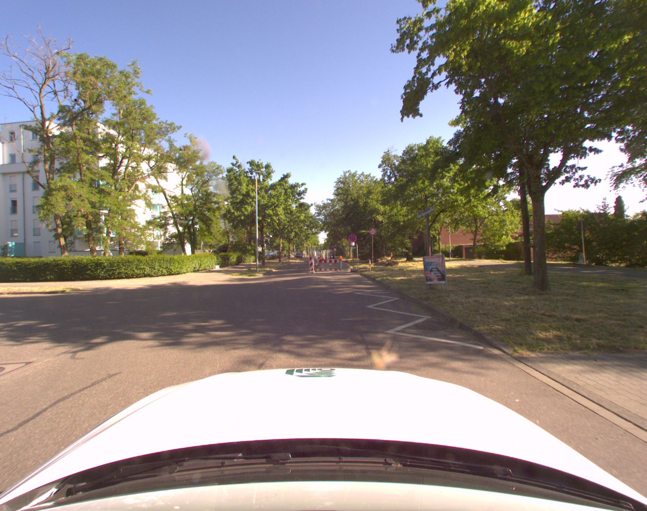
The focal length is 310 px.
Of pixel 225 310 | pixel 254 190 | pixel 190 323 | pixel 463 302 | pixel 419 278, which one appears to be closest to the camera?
pixel 190 323

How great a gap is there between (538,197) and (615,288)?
3381 millimetres

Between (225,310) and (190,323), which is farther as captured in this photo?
(225,310)

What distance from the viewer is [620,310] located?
252 inches

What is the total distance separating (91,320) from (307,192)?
26700 mm

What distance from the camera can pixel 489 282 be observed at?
11.4 m

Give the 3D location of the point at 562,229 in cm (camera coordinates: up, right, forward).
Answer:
(190, 1790, 2411)

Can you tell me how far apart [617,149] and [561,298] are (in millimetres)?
3371

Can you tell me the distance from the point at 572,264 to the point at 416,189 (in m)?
11.1

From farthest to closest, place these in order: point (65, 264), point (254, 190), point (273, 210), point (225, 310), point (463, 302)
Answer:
point (273, 210) > point (254, 190) > point (65, 264) > point (225, 310) > point (463, 302)

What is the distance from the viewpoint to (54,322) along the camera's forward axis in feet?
25.3

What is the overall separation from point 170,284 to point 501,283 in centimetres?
1671

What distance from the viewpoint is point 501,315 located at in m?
6.25

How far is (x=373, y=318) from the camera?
282 inches

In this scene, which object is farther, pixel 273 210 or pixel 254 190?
pixel 273 210

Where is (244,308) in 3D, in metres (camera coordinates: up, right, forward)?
(-1.51, -2.35, 8.80)

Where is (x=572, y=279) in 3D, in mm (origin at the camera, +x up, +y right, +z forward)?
(-852, 8911, 11546)

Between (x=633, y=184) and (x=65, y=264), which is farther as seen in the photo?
(x=633, y=184)

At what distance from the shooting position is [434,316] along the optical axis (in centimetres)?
731

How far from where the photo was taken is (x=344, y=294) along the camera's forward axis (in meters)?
10.9

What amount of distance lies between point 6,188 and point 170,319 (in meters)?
46.8

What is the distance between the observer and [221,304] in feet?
31.3

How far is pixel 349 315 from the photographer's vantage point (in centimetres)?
746
